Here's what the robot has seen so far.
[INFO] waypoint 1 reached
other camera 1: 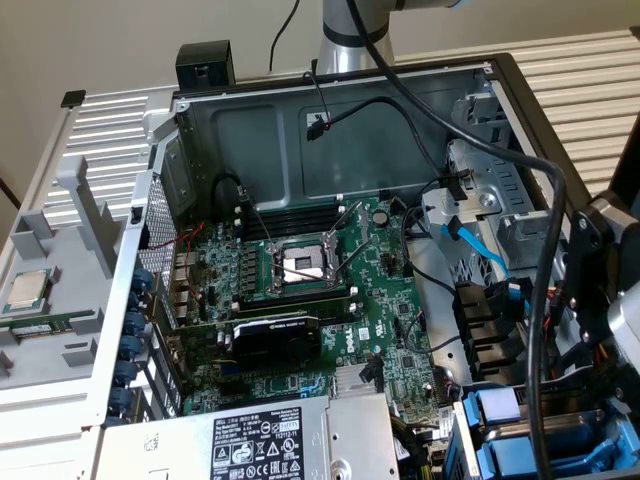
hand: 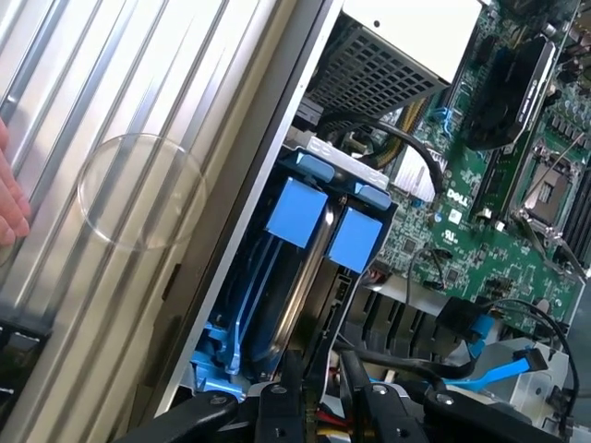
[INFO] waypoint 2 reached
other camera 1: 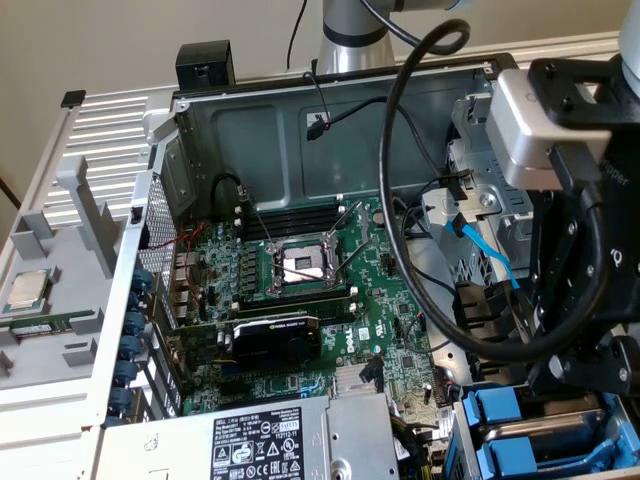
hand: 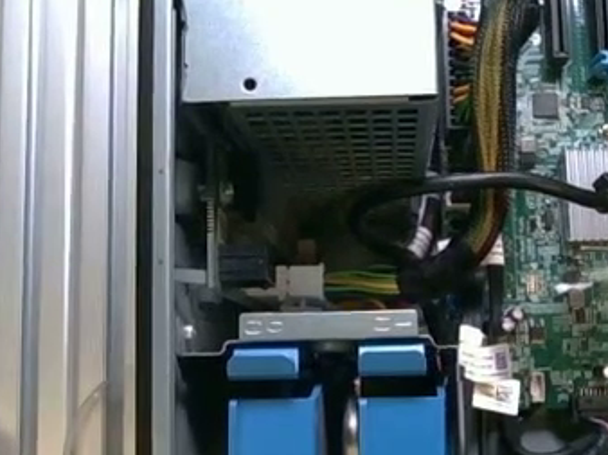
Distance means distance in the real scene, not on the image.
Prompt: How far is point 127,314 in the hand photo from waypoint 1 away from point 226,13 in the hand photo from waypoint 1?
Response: Around 26.7 centimetres, point to point.

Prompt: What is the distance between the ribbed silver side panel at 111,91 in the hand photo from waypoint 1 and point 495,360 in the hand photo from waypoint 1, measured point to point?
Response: They're about 37.8 centimetres apart.

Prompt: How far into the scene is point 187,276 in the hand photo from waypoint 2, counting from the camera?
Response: It's 18.3 centimetres away.

